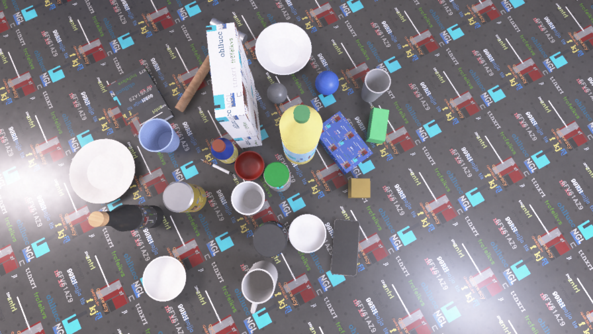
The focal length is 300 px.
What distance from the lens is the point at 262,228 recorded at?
2.276ft

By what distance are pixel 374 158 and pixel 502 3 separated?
2.053ft

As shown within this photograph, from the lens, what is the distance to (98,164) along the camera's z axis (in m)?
0.82

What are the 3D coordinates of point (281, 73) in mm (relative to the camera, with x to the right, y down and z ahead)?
(-42, -263, 837)

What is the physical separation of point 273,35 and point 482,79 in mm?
625

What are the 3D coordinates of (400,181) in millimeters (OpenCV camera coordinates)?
(286, 39, 818)

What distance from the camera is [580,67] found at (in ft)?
2.85

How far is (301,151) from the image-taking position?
64.2cm

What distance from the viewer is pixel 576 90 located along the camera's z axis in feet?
2.82

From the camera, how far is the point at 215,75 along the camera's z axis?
574mm

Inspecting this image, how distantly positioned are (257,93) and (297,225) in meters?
0.39

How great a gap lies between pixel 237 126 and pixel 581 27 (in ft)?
3.49

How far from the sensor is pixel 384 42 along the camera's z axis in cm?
87.9

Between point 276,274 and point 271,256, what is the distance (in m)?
0.09

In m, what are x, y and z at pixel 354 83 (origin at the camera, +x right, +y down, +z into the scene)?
(0.168, -0.243, 0.860)

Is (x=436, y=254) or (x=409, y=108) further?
(x=409, y=108)

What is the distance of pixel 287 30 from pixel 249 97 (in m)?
0.33

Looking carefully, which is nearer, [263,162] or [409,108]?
[263,162]

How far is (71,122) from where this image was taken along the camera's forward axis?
2.757ft

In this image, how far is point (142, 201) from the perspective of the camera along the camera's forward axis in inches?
31.84
